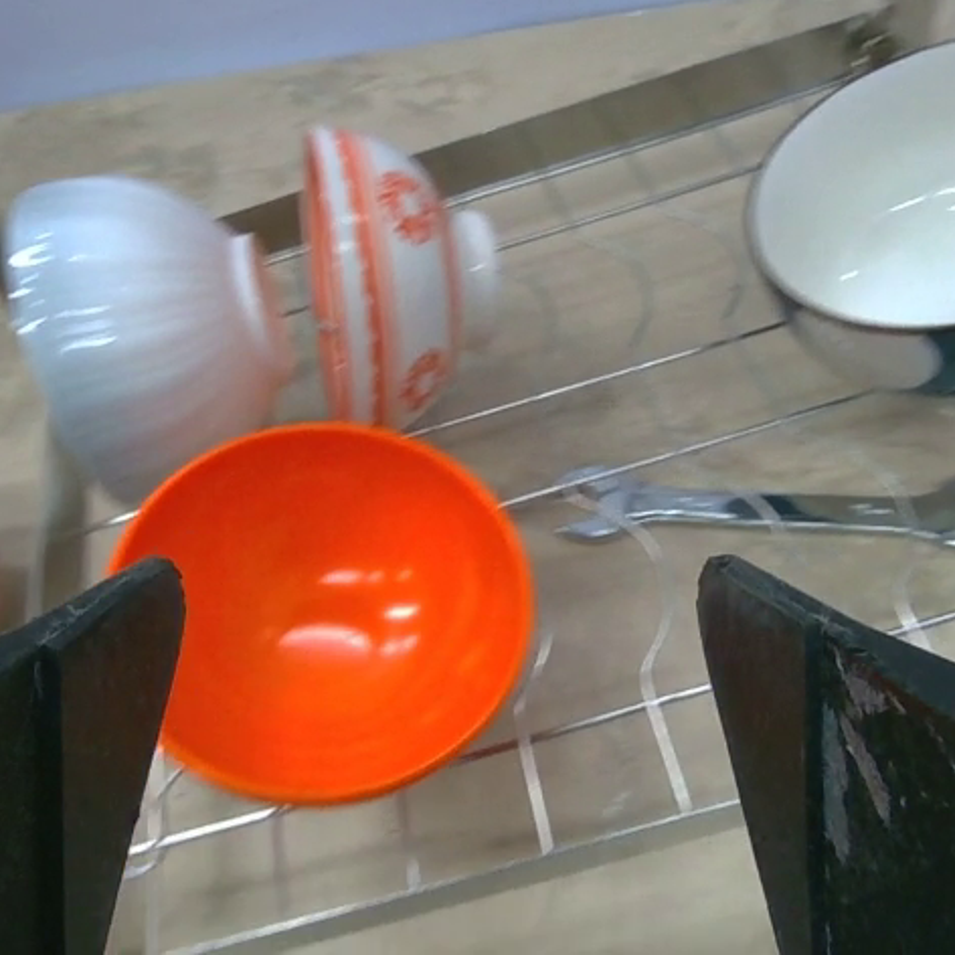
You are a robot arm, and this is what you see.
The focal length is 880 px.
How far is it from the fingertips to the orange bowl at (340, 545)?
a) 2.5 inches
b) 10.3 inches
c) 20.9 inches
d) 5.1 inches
d
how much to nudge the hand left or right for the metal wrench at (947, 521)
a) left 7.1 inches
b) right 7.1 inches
b
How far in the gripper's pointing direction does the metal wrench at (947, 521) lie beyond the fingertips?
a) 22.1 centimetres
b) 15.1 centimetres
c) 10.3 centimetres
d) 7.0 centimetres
c
